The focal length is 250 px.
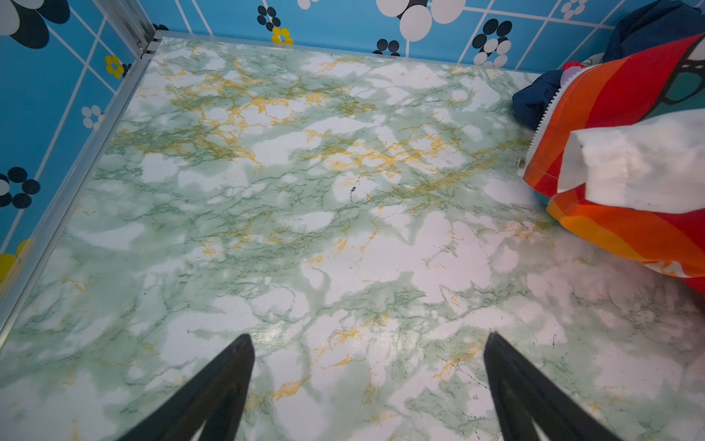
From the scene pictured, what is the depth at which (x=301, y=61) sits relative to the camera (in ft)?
1.358

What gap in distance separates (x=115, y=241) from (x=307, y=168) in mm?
223

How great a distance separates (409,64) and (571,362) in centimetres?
45.5

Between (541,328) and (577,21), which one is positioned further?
(577,21)

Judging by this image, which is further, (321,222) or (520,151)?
(520,151)

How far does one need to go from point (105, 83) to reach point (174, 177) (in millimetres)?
234

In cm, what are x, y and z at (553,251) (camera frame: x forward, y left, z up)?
(32.3, -24.4, -5.8)

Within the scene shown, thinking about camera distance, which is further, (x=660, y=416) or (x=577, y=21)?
(x=577, y=21)

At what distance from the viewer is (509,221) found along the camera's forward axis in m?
0.335

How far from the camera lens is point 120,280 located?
25.8cm

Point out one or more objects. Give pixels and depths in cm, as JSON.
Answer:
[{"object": "cloth", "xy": [641, 172], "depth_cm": 16.6}]

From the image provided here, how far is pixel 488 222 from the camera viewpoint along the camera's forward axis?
13.02 inches

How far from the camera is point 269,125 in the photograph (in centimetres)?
35.5

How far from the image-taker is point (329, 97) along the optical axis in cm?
38.9

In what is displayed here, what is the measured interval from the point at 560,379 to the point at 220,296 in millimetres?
373

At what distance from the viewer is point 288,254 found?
0.940 ft

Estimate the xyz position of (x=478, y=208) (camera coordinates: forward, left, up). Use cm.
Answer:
(33.7, -15.3, -0.5)

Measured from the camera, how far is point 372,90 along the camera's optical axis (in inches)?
15.95
